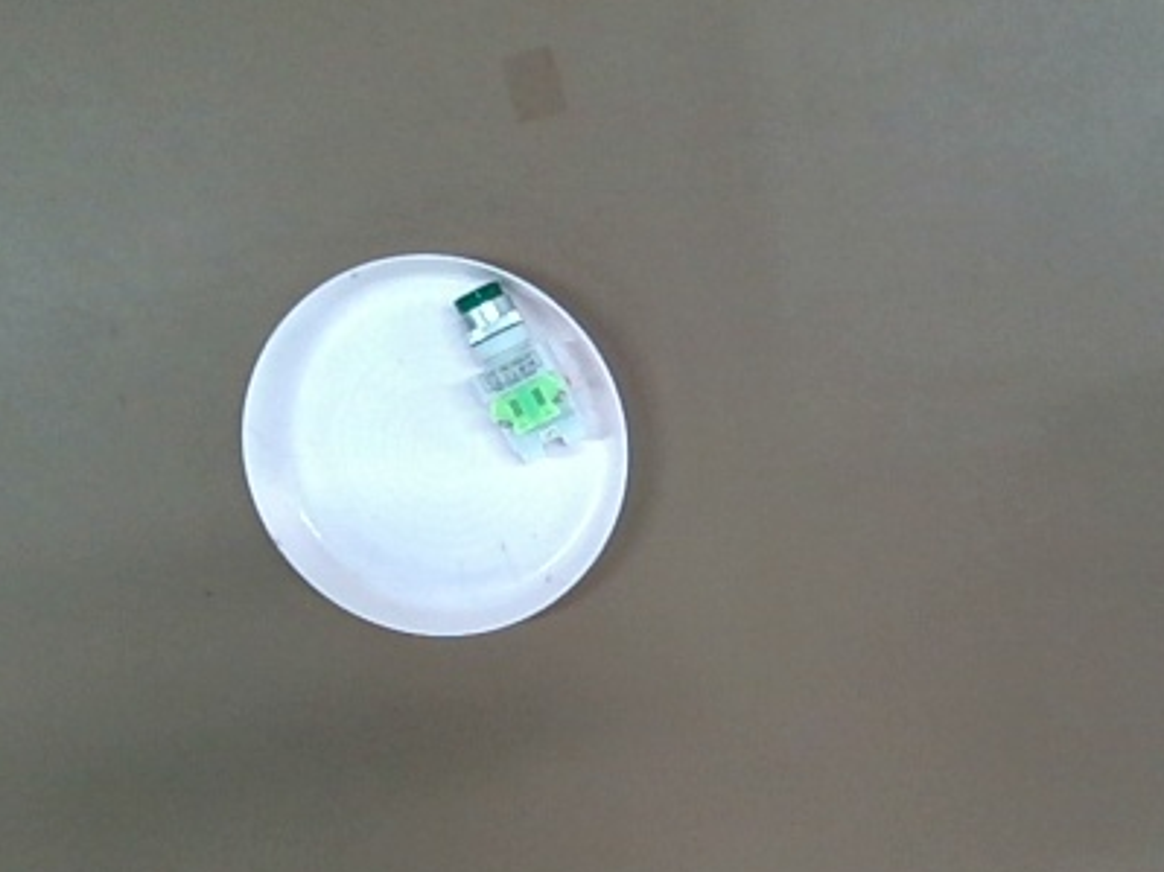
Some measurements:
width (the plate): 18.5 centimetres.
